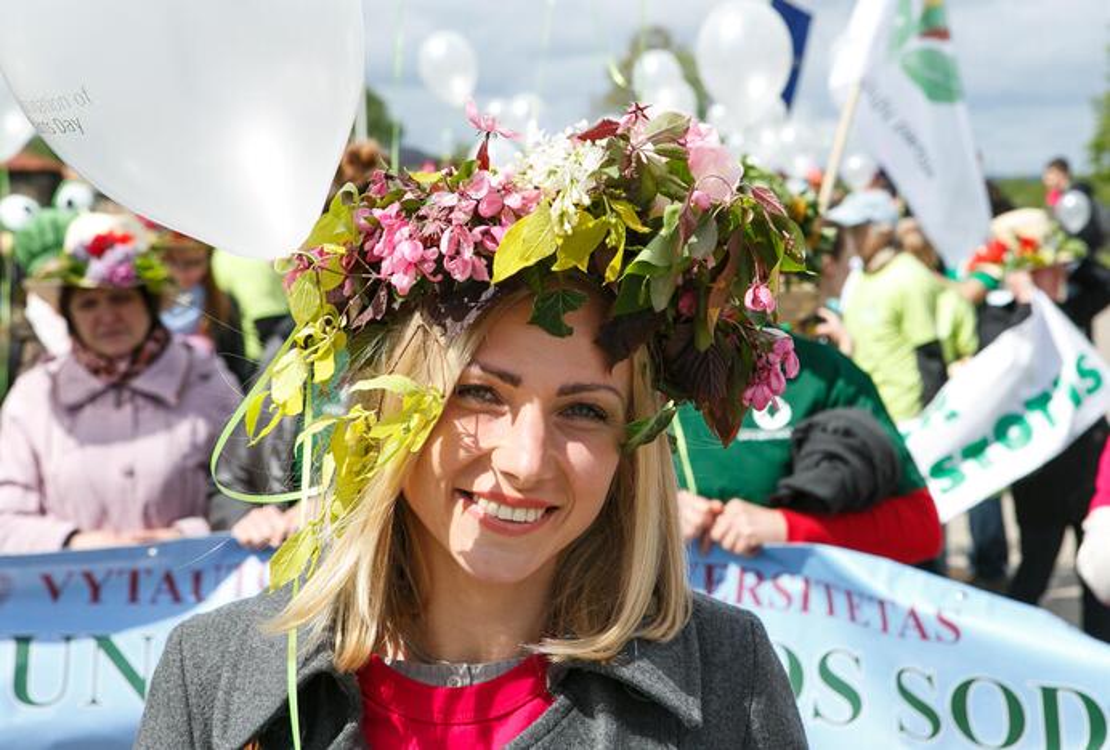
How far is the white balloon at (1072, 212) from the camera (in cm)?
876.6
